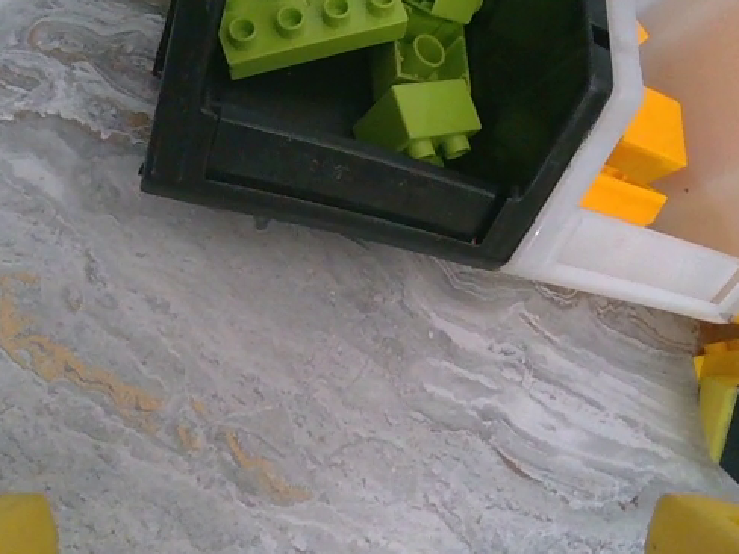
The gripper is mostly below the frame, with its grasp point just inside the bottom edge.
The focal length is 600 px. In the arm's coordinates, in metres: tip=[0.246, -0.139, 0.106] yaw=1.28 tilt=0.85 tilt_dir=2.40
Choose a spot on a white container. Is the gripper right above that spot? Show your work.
White container: at (726, 9)
Spot straight below the gripper: (209, 507)
Offset right in the image ≈ 0.207 m
Offset up in the image ≈ 0.213 m
Image right, in the arm's axes = (cos(yaw), sin(yaw)) = (cos(1.28), sin(1.28)) = (0.287, 0.958)
Image up, in the arm's axes = (-sin(yaw), cos(yaw)) = (-0.958, 0.287)
Move = offset right × image right + offset up × image up = 0.207 × (0.287, 0.958) + 0.213 × (-0.958, 0.287) = (-0.145, 0.259) m
New position = tip + move = (0.246, -0.139) + (-0.145, 0.259) = (0.101, 0.120) m
Distance to move = √((-0.145)² + 0.259²) = 0.297 m
Lined up (within 0.02 m)? 0.297 ≥ 0.02, so no
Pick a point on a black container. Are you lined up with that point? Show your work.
Black container: at (262, 146)
Spot straight below the gripper: (209, 507)
Offset right in the image ≈ -0.003 m
Offset up in the image ≈ 0.094 m
Image right, in the arm's axes = (cos(yaw), sin(yaw)) = (cos(1.28), sin(1.28)) = (0.287, 0.958)
Image up, in the arm's axes = (-sin(yaw), cos(yaw)) = (-0.958, 0.287)
Move = offset right × image right + offset up × image up = -0.003 × (0.287, 0.958) + 0.094 × (-0.958, 0.287) = (-0.091, 0.024) m
New position = tip + move = (0.246, -0.139) + (-0.091, 0.024) = (0.155, -0.115) m
Distance to move = √((-0.091)² + 0.024²) = 0.094 m
Lined up (within 0.02 m)? 0.094 ≥ 0.02, so no
